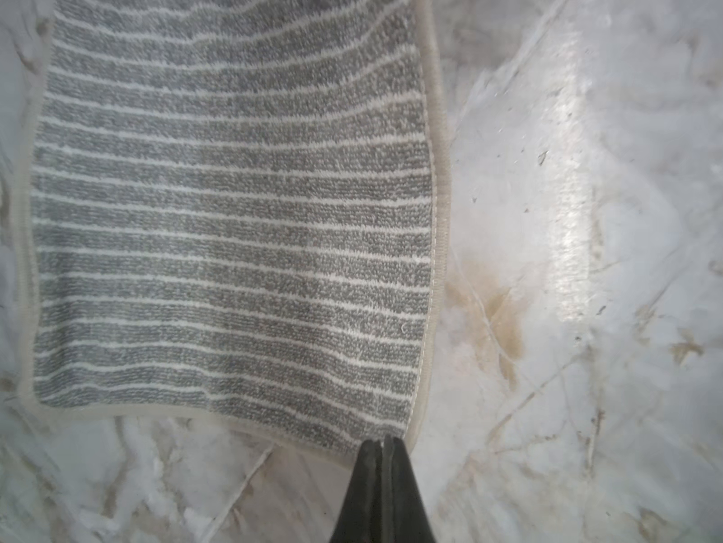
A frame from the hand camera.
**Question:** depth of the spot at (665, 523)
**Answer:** 4.9 inches.

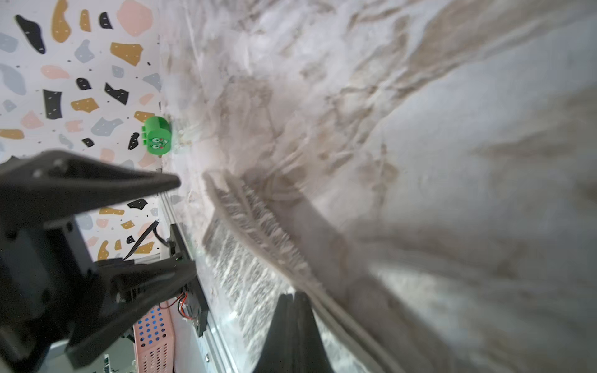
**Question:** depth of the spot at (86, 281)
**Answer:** 6.0 inches.

